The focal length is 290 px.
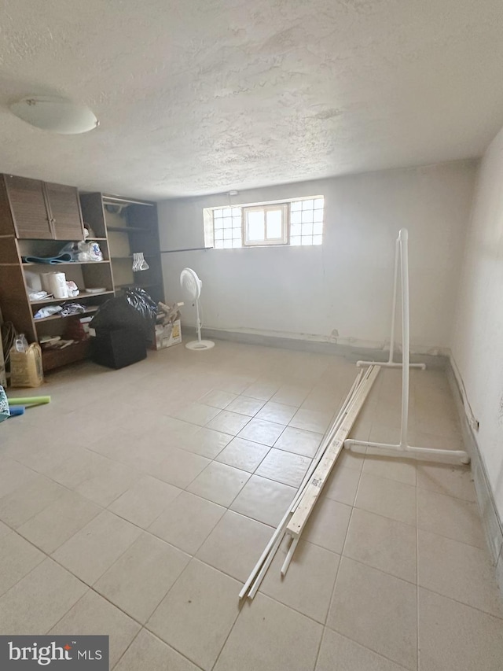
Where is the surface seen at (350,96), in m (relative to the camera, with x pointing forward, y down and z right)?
(1.55, -1.29, 0.54)

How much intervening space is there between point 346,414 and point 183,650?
5.86 feet

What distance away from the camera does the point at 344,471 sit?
182cm

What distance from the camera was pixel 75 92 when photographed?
142 cm

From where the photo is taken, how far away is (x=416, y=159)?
2.72 meters

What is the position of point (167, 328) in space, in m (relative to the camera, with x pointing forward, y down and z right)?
(4.19, -0.10, -1.23)

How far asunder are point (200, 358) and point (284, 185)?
2.47 m

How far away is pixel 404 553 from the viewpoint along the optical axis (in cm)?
130

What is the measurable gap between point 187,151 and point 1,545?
2736 millimetres

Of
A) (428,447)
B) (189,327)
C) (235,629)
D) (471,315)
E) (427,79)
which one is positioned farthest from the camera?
(189,327)

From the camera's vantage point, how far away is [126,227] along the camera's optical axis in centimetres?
454

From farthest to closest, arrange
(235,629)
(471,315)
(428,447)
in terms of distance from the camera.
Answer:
(471,315) → (428,447) → (235,629)

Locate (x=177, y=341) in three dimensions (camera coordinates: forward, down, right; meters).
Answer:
(4.41, 0.10, -1.14)

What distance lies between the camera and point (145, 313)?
3621mm

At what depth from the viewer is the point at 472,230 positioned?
2.65 m

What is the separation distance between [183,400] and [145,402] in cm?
35

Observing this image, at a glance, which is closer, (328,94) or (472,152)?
(328,94)

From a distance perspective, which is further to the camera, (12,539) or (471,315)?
(471,315)

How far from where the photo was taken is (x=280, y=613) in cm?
109

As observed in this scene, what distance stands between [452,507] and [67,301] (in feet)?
14.0

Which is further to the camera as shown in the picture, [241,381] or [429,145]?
[241,381]

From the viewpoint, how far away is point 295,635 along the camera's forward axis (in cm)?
103

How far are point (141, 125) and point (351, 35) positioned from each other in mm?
1294
